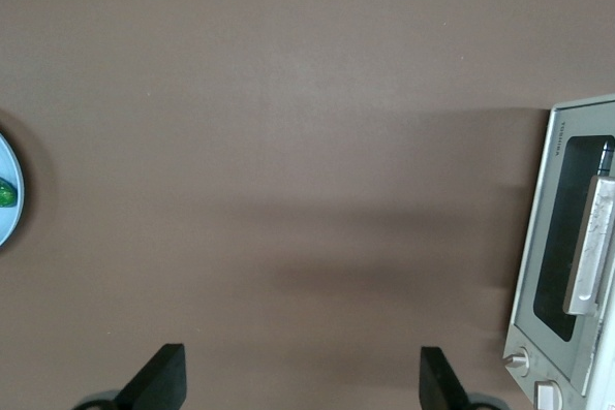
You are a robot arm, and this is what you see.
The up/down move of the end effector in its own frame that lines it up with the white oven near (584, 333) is 10.1 cm down.
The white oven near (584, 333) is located 36.3 cm from the end effector's fingertips.
